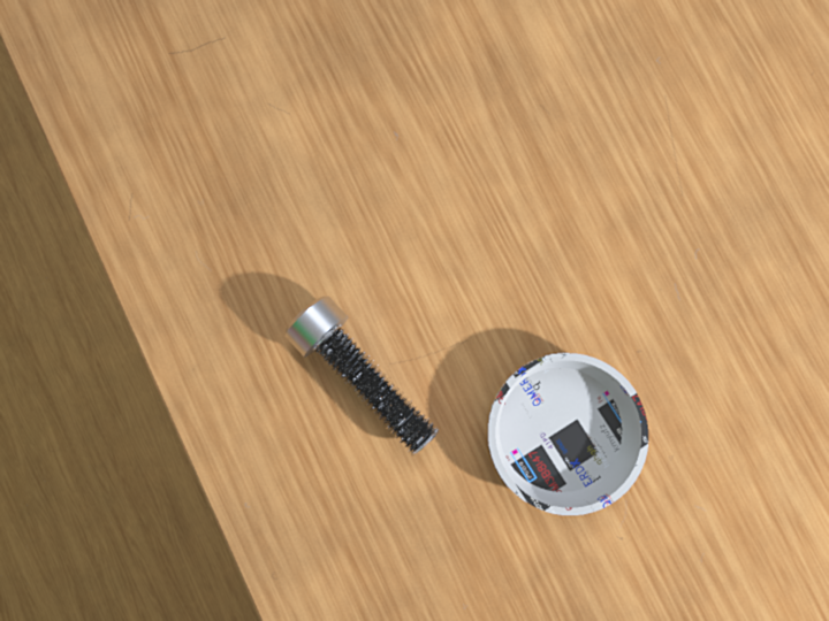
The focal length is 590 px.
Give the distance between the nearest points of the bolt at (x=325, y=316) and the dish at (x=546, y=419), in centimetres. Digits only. 2.5
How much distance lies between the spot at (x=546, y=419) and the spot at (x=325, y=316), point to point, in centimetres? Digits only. 12.9
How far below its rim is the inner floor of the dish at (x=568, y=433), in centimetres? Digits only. 1.6
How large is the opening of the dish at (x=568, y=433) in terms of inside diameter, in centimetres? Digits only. 7.4
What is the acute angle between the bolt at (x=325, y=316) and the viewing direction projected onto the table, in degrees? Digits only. 44
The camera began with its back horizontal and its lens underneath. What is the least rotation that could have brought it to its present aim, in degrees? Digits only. 4
